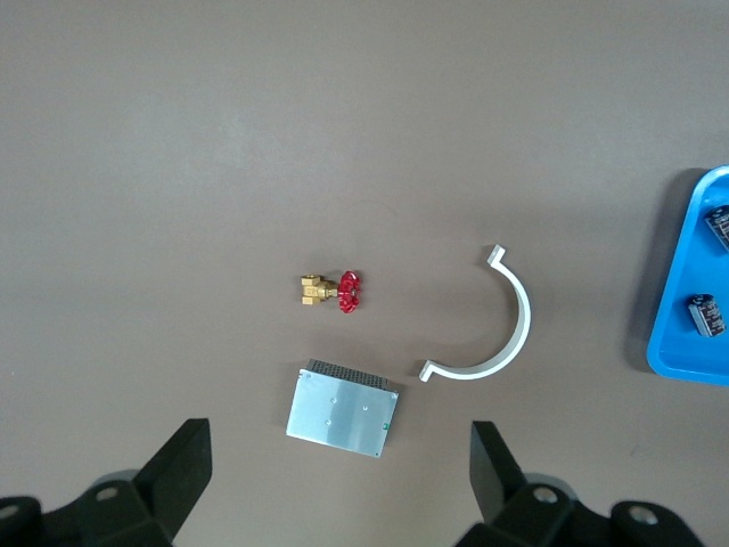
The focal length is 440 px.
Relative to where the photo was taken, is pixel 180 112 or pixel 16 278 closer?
pixel 180 112

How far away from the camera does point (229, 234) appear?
22.31 inches

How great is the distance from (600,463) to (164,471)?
65.8 centimetres

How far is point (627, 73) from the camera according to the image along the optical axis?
1.671 feet

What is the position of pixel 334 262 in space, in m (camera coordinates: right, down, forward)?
(-0.043, -0.020, 0.569)

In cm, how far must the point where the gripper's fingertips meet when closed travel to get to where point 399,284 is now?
41.4

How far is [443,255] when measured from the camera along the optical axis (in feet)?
1.844

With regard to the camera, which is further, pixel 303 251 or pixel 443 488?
pixel 443 488

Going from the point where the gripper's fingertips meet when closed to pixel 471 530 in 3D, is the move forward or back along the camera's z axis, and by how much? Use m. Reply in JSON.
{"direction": "back", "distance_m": 0.078}

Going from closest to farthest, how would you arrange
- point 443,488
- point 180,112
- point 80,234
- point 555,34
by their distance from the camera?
point 555,34
point 180,112
point 80,234
point 443,488

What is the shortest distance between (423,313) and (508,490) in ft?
1.531

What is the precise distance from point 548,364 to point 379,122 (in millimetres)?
381

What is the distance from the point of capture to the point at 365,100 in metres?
0.527

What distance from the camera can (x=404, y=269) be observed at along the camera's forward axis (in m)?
0.568

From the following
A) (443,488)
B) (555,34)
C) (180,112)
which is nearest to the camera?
(555,34)

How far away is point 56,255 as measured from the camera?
0.582 m

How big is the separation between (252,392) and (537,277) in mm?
412

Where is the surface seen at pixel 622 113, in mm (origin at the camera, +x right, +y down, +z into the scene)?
(301, -195, 518)

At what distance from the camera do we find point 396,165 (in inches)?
21.33

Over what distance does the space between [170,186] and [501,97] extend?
0.422 m

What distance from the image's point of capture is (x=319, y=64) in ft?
1.708

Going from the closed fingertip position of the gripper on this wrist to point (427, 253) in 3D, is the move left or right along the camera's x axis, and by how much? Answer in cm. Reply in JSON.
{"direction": "right", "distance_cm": 8.6}

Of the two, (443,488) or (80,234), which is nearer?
(80,234)

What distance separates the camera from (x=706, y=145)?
0.522m

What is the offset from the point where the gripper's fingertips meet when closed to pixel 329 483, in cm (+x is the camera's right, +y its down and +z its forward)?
(-4.5, 23.5, 47.2)

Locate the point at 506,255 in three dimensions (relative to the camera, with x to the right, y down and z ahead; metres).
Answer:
(0.175, -0.029, 0.559)

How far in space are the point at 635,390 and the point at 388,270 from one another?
37.0 centimetres
